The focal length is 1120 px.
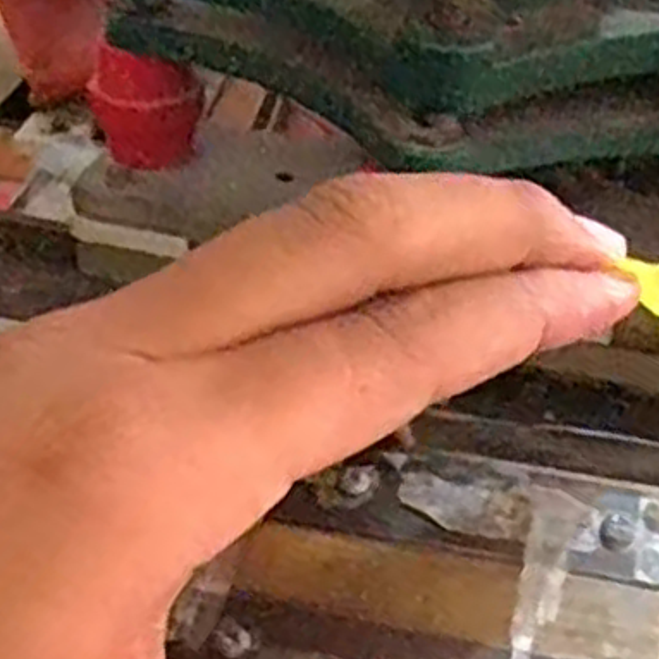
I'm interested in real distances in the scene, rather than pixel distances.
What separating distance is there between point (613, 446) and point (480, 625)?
0.189m

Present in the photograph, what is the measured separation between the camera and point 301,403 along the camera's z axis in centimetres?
16.2

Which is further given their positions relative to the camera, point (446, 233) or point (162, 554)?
point (446, 233)

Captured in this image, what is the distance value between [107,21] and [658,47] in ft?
0.592

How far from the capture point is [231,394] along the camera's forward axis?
16.2cm

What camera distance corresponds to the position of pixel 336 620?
20.2cm

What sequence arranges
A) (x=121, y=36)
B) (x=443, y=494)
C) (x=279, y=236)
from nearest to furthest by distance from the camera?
(x=279, y=236) → (x=443, y=494) → (x=121, y=36)

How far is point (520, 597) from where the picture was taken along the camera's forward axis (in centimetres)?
20.1

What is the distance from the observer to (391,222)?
0.172 m

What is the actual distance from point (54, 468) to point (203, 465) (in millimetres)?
19

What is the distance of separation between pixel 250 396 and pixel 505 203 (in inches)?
2.16

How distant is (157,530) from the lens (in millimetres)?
152

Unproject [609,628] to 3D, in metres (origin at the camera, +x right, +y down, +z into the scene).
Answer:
(0.051, 0.054, 0.197)

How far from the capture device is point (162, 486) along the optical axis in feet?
0.498

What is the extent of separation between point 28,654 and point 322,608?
0.219 feet

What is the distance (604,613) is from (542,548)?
0.017 meters

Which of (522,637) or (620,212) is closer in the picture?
(522,637)

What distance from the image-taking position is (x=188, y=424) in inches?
6.17

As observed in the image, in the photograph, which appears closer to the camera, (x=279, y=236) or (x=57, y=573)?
(x=57, y=573)

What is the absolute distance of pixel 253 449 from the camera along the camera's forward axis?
15.8 cm

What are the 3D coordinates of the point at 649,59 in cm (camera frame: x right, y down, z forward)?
(9.2, -7.8, 31.9)

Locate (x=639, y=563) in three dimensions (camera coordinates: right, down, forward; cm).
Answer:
(5.8, 4.4, 20.6)

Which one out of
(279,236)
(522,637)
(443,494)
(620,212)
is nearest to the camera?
(279,236)
